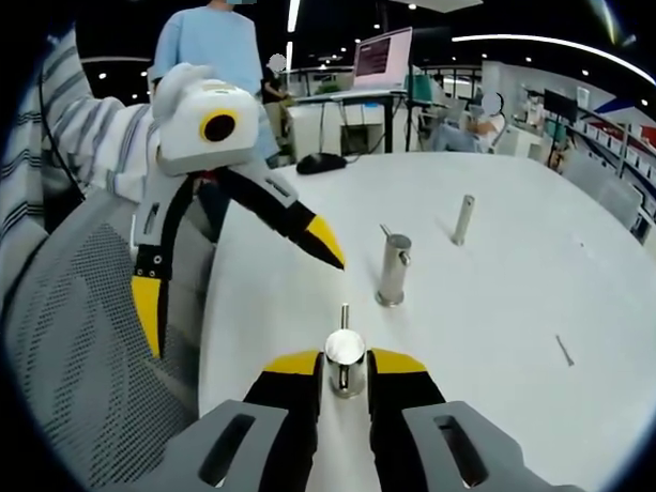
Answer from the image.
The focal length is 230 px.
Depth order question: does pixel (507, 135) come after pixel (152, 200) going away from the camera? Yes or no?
yes
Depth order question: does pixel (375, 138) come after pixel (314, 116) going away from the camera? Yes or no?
yes
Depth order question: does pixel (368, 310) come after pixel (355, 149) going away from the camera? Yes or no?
no
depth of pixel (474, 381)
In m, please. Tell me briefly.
Approximately 0.12 m.
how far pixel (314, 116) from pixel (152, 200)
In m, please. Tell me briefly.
About 1.98 m, straight-line.
